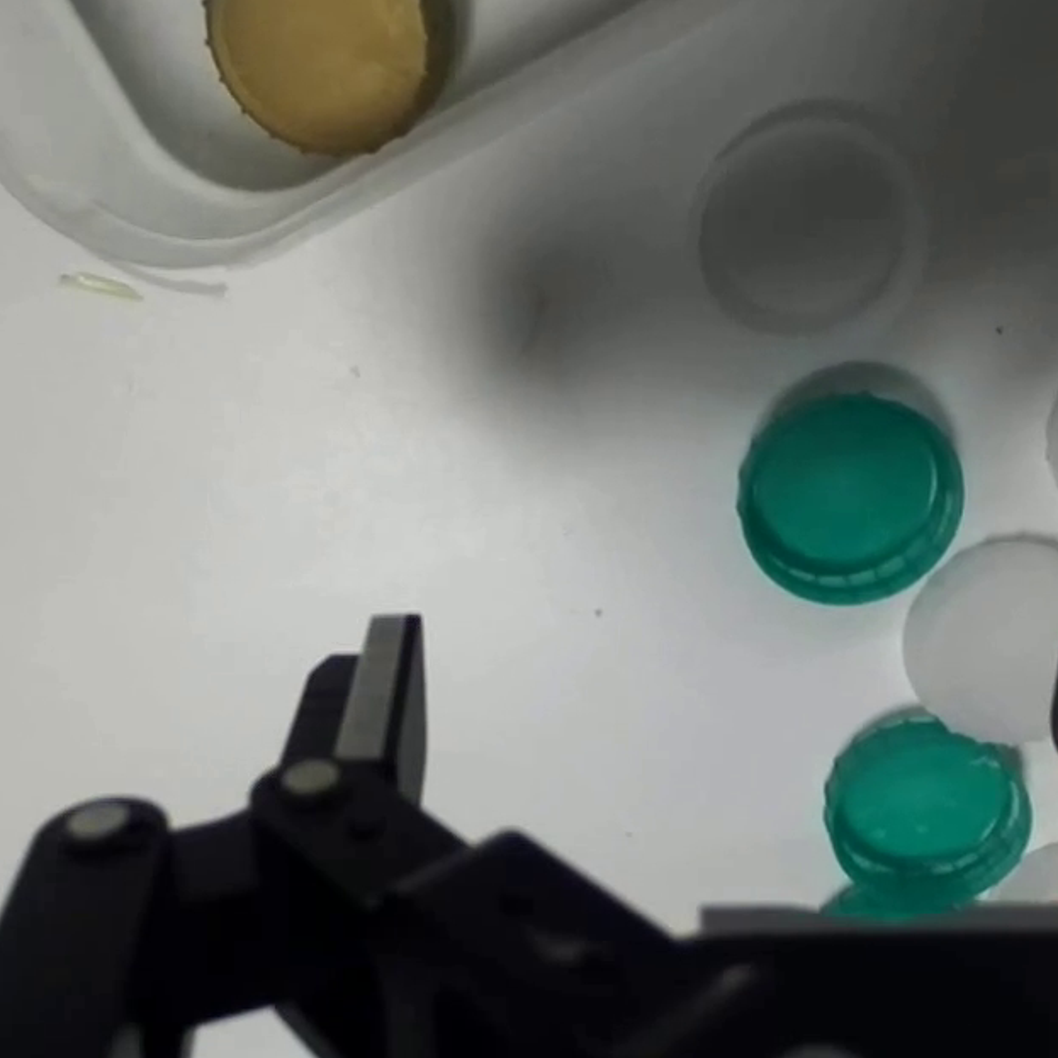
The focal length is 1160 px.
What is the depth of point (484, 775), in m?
0.248
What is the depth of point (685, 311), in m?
0.212
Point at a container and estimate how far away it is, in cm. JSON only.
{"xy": [33, 97], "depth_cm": 17.7}
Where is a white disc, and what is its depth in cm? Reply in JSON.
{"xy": [997, 639], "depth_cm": 22.8}
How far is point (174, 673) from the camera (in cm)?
24.3
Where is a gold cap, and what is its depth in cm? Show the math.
Position in the image: (318, 31)
Endpoints: (206, 33), (457, 33)
Size in pixels = 457 - 206 = 251 px
True size ≈ 4.0 cm
Distance from the camera = focal length · true size / size in pixels = 1160 · 4.0 / 251 = 18.5 cm
